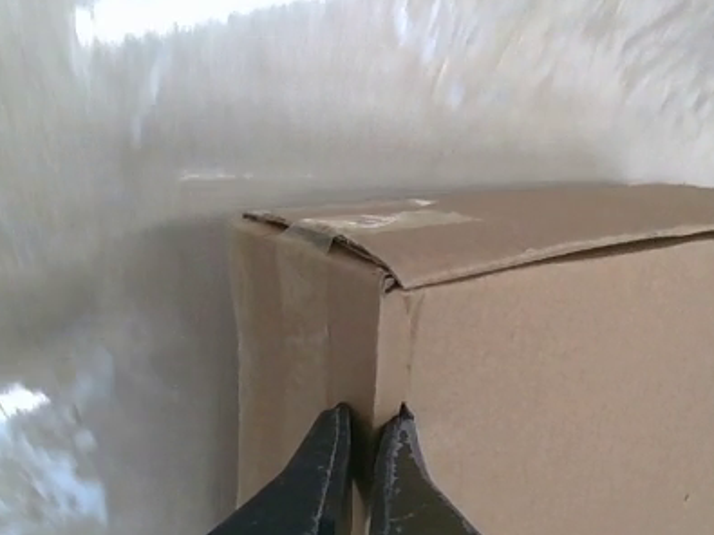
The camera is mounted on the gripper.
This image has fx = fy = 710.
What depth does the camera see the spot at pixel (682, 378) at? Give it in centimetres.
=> 20.4 centimetres
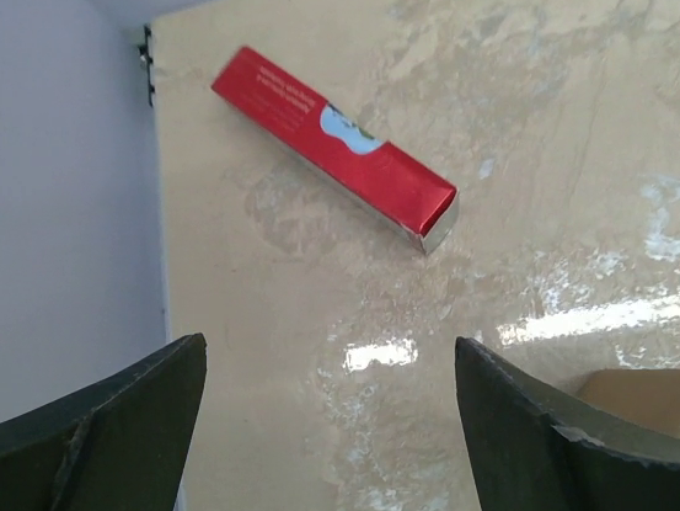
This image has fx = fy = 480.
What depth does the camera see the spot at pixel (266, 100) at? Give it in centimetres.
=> 32.7 centimetres
